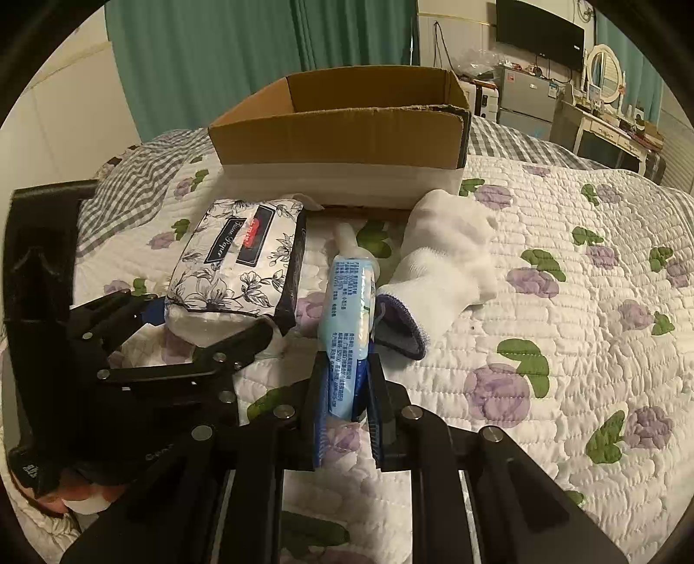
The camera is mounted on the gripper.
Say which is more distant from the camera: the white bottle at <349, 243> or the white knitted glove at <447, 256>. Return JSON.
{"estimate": "white bottle"}
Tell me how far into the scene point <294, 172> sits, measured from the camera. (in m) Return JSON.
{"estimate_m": 0.195}
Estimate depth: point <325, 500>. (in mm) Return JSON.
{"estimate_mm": 109}
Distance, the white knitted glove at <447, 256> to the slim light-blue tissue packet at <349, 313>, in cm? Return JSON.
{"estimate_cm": 8.2}
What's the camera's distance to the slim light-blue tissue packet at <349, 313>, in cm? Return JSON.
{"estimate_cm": 11.2}
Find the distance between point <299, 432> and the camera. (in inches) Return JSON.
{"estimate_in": 2.8}
